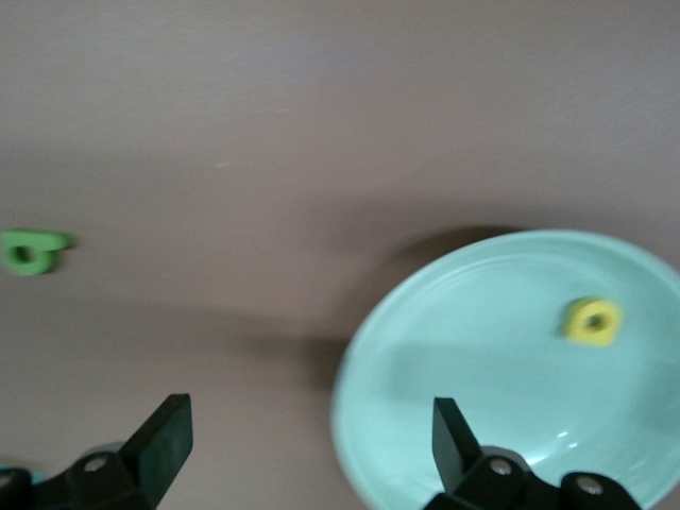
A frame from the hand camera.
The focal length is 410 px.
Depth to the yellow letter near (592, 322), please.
0.222 m
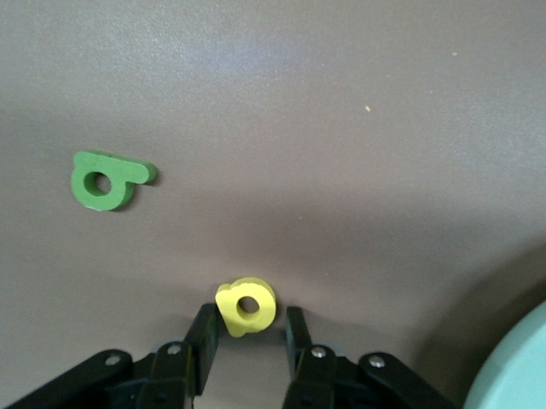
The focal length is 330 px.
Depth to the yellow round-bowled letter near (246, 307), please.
0.155 m
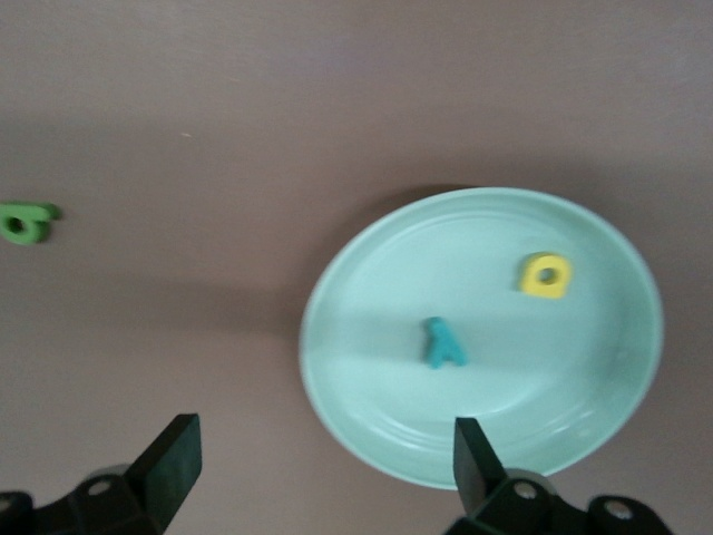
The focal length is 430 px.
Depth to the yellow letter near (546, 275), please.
0.242 m
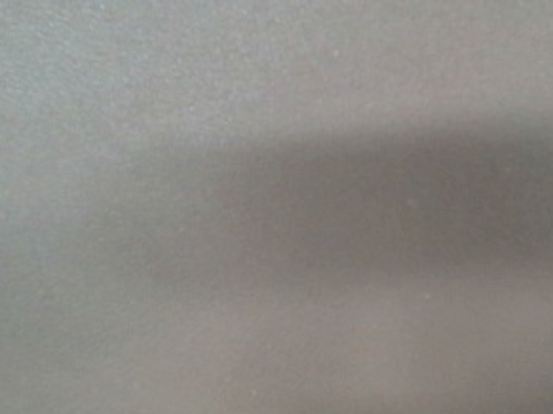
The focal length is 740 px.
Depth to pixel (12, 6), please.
0.147 m
